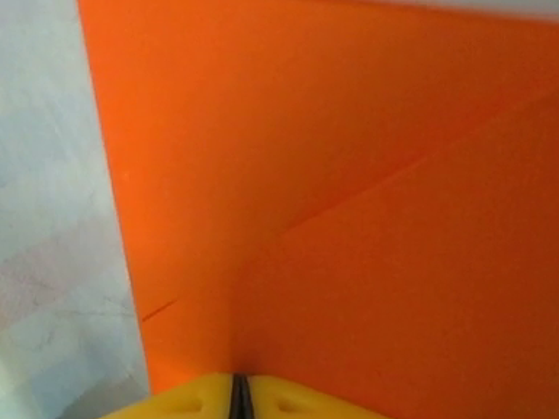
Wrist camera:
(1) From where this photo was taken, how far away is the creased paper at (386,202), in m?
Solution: From the viewpoint of this photo, the creased paper at (386,202) is 0.060 m away.
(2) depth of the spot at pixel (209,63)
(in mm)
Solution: From the viewpoint of this photo, the spot at pixel (209,63) is 66 mm away.
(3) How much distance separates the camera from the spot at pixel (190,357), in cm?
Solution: In this image, the depth of the spot at pixel (190,357) is roughly 9.3 cm.
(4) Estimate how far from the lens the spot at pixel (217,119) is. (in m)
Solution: In camera coordinates, the spot at pixel (217,119) has a depth of 0.069 m.
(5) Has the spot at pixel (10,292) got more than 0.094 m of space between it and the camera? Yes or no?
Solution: Yes
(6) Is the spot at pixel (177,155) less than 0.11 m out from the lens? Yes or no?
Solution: Yes
